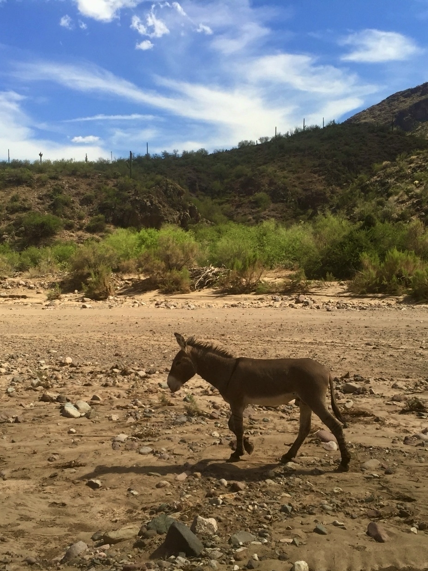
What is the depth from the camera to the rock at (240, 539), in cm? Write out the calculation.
Edge pixels: (229, 542), (254, 536)
True size parallel to the image plane ≈ 21.5 cm
Size in pixels = √((254 − 229)² + (542 − 536)²) = 26 px
Focal length ≈ 560 px
Depth = focal length × true size ÷ size in pixels = 560 × 21.5 ÷ 26 = 463.1 cm
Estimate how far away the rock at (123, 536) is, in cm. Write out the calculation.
Edge pixels: (103, 539), (139, 530)
True size parallel to the image plane ≈ 31.3 cm
Size in pixels = √((139 − 103)² + (539 − 530)²) = 37 px
Depth = focal length × true size ÷ size in pixels = 560 × 31.3 ÷ 37 = 473.7 cm
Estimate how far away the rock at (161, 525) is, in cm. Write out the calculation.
Edge pixels: (149, 521), (176, 521)
True size parallel to the image plane ≈ 22.5 cm
Size in pixels = 176 − 149 = 27 px
Depth = focal length × true size ÷ size in pixels = 560 × 22.5 ÷ 27 = 466.7 cm
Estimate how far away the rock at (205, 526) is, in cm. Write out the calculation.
Edge pixels: (190, 528), (217, 528)
True size parallel to the image plane ≈ 22.9 cm
Size in pixels = 217 − 190 = 27 px
Depth = focal length × true size ÷ size in pixels = 560 × 22.9 ÷ 27 = 475.0 cm
